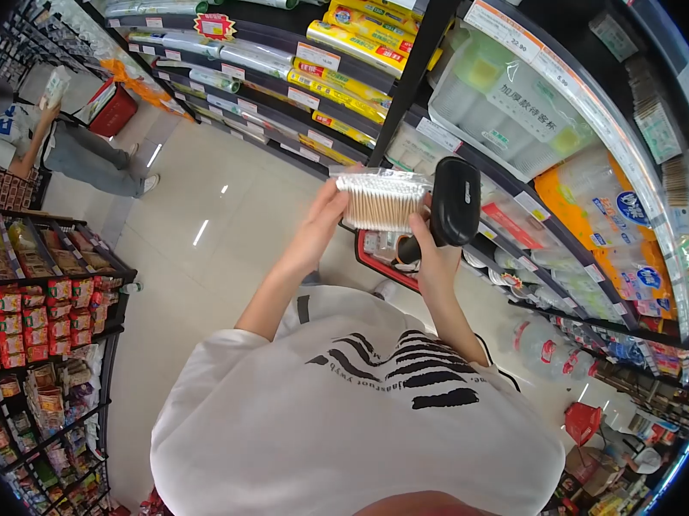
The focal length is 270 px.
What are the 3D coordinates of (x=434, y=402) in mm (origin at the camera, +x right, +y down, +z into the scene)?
(91, 147, 229)

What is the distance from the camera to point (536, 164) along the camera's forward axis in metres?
0.38

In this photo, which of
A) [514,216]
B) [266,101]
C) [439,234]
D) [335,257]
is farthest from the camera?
[335,257]

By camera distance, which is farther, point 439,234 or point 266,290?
point 266,290

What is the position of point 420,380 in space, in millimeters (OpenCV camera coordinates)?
(86, 138, 265)

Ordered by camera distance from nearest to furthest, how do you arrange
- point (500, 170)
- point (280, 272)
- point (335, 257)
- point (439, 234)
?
point (439, 234), point (280, 272), point (500, 170), point (335, 257)

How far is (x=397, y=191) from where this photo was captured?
289mm

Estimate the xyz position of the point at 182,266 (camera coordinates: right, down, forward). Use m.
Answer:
(-0.956, 0.056, 1.356)

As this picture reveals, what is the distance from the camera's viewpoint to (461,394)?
23.1 centimetres

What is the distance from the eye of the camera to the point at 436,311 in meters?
0.33

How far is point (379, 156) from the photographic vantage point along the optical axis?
2.226 feet

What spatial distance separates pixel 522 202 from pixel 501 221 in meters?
0.20

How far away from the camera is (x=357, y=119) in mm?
602

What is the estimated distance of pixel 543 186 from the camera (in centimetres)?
42.0

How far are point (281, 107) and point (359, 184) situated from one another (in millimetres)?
715

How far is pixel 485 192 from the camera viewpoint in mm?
585

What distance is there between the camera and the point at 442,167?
10.67 inches

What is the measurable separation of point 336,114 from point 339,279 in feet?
3.30

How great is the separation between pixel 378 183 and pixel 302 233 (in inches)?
4.12

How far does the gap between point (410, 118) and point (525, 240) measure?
1.758 ft

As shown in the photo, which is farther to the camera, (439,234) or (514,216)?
(514,216)

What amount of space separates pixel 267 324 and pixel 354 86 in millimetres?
536

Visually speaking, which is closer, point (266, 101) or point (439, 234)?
point (439, 234)
